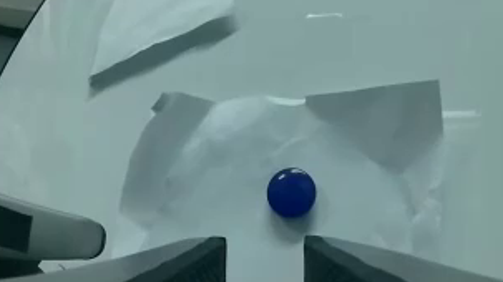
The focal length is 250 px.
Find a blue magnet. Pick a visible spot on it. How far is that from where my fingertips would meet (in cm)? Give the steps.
Where the fingertips would meet: pixel (253, 230), depth ≈ 10.7 cm
Blue magnet: pixel (291, 193), depth ≈ 14.0 cm
Ahead = object depth − fingertip depth = 14.0 − 10.7 = 3.3 cm
Right of the fingertips ≈ 2.0 cm
Down from the fingertips ≈ -0.6 cm
Straight-line distance = √(ahead² + right² + down²) = √(3.3² + 2.0² + (-0.6)²) = 3.9 cm
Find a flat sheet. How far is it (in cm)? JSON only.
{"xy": [219, 141], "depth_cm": 17.6}
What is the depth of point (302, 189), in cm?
14.0
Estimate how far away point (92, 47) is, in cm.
30.9
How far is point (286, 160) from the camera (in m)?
0.156
